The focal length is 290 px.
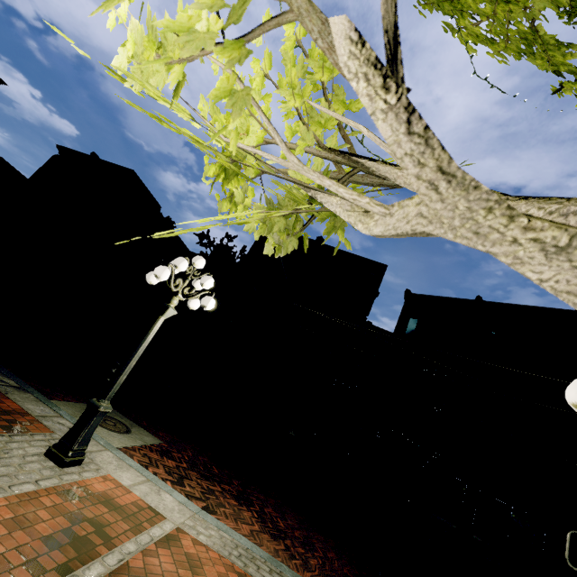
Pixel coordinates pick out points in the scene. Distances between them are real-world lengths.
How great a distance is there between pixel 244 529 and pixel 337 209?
21.5 feet

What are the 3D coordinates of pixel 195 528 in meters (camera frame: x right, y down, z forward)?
(-1.37, 3.53, 4.23)

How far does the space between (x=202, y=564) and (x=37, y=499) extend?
6.85 ft

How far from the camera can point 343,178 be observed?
1312mm

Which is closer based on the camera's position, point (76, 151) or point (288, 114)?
point (288, 114)

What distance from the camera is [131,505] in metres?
4.04

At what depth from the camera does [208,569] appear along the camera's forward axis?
11.7ft

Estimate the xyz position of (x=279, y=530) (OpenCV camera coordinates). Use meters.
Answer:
(-0.20, 5.09, 6.06)

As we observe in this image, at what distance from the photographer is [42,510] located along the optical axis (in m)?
3.12

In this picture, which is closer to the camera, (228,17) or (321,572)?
(228,17)

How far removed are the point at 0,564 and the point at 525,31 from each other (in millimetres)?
5974

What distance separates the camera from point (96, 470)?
14.4 ft

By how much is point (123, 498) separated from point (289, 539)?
3.69 m

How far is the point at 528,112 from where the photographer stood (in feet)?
251

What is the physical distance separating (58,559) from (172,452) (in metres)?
4.95

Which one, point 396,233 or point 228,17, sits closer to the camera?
point 396,233

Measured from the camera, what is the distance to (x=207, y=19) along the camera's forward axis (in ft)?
2.47

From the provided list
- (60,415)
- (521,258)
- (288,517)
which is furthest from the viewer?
(288,517)

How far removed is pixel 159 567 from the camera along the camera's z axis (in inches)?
126

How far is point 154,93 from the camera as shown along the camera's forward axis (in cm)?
92

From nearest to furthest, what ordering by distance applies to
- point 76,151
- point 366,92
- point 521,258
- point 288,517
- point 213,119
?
point 521,258 → point 366,92 → point 213,119 → point 288,517 → point 76,151

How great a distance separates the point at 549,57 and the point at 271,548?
750 centimetres

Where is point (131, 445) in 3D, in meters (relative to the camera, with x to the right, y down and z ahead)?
(-3.42, 3.42, 6.28)
